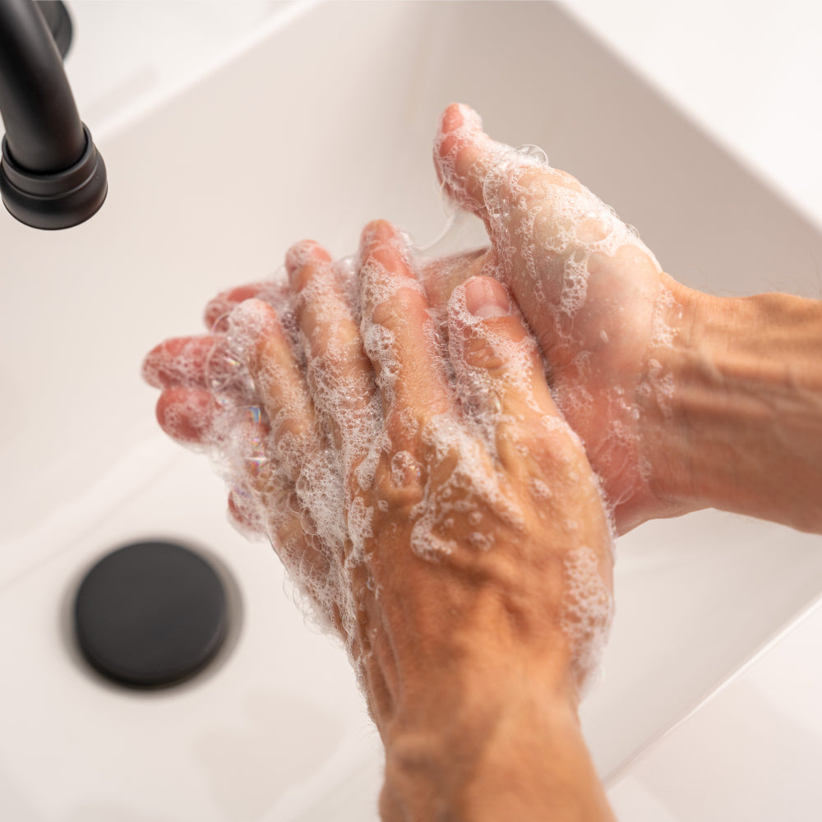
> narrower than 9 centimetres, the black drain stopper?
yes
> how far away is the black drain stopper from the camera in this shot
[cm]
approximately 55.4 centimetres
